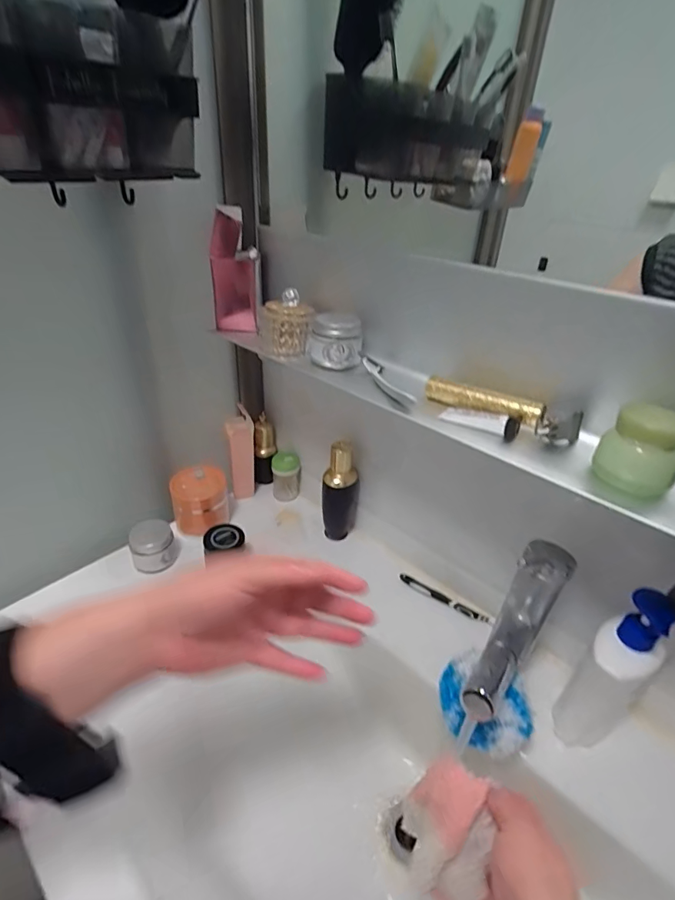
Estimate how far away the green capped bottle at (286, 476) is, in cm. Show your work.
Endpoints: (286, 450), (286, 502)
Real size ≈ 9.1 cm
Size in pixels = 502 − 450 = 52 px
Focal length ≈ 450 px
Distance from the camera = focal length × real size / size in pixels = 450 × 9.1 / 52 = 78.8 cm
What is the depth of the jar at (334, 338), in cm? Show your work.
Endpoints: (334, 312), (334, 371)
Real size ≈ 7.0 cm
Size in pixels = 371 − 312 = 59 px
Distance from the camera = focal length × real size / size in pixels = 450 × 7.0 / 59 = 53.4 cm
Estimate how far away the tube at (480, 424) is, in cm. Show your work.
Endpoints: (446, 408), (518, 434)
Real size ≈ 7.3 cm
Size in pixels = √((518 − 446)² + (434 − 408)²) = 77 px
Distance from the camera = focal length × real size / size in pixels = 450 × 7.3 / 77 = 42.7 cm
